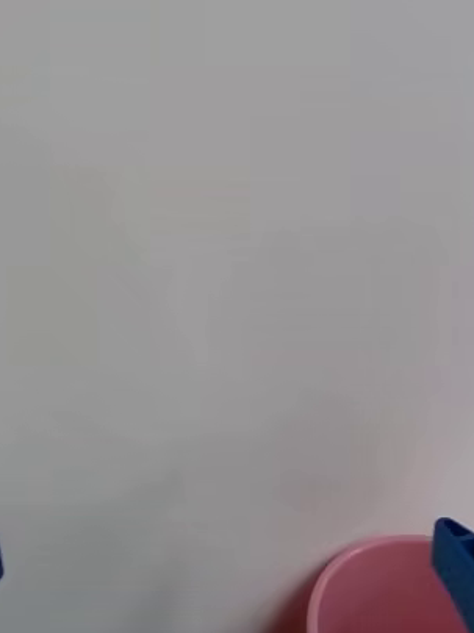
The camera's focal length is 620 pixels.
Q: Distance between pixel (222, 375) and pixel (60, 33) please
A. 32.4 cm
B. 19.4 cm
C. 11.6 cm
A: C.
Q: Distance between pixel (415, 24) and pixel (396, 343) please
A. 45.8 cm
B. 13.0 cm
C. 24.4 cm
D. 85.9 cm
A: B.
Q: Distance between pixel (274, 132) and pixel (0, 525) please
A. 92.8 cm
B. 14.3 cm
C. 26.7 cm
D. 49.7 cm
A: B.
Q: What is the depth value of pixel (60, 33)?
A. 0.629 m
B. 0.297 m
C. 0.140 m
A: C.
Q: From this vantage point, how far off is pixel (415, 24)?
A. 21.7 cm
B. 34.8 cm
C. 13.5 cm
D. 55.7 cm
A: A.
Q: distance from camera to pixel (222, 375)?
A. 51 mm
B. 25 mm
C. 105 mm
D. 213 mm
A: D.
